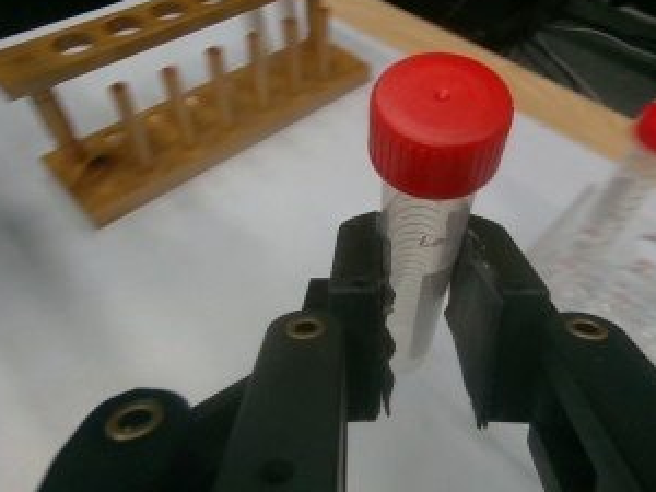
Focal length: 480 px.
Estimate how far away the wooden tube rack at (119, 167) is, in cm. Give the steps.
Actual size ≈ 10.6 cm
Opposite edges: (157, 1), (211, 167)
Size in the image = √((211 - 157)² + (167 - 1)²) = 175 px
Distance from the camera = focal length · actual size / size in the image = 480 · 10.6 / 175 = 29.1 cm
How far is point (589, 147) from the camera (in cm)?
39.5
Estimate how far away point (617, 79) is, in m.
1.59
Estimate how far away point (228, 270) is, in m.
0.27
